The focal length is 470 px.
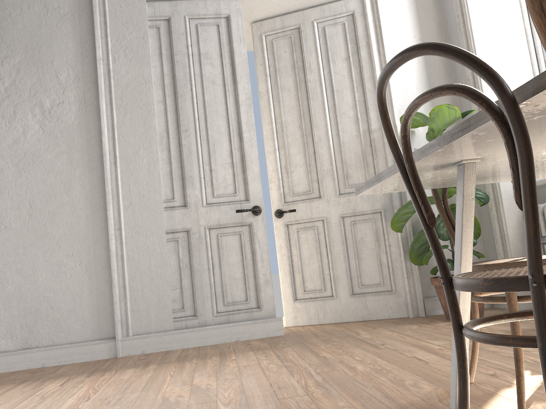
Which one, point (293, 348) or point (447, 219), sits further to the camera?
point (293, 348)

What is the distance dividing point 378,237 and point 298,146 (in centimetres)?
106

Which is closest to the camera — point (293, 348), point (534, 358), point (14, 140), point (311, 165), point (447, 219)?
point (447, 219)

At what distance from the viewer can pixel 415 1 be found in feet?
13.8

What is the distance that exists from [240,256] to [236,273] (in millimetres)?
142

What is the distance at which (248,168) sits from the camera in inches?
151

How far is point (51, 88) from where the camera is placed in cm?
370

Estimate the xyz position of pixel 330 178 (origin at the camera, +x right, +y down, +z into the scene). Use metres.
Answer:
(0.50, -0.26, 4.09)

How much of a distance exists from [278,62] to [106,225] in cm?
210

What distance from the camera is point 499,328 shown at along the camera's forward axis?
9.45 ft

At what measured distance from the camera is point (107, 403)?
2121mm

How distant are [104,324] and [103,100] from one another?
172 cm

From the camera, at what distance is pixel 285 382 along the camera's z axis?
214 centimetres

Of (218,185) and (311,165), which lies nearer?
(218,185)

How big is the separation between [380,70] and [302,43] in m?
0.76

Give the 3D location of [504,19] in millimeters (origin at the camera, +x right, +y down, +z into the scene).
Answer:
(1887, -1542, 3861)

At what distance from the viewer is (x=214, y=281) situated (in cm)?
368

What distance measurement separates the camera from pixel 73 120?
369 centimetres

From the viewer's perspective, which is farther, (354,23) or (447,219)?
(354,23)

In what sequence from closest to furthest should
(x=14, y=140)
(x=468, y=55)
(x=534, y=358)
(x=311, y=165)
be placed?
1. (x=468, y=55)
2. (x=534, y=358)
3. (x=14, y=140)
4. (x=311, y=165)

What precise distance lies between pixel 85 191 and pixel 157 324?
3.76ft

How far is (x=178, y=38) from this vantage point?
12.8 feet

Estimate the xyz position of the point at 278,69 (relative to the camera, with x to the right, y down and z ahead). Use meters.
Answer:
(0.05, -1.28, 4.34)
